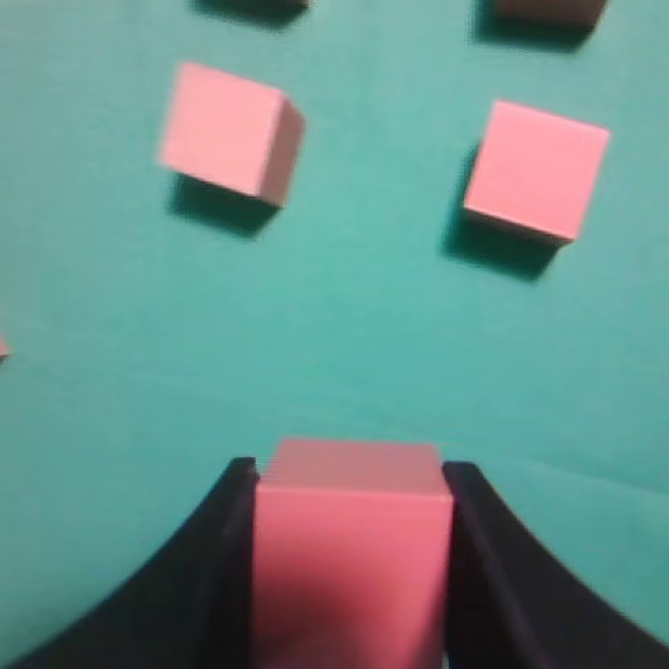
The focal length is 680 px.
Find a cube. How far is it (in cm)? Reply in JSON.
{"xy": [353, 514], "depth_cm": 10.2}
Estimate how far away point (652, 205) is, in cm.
21.0
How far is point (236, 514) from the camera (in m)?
0.095
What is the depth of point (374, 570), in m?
0.102
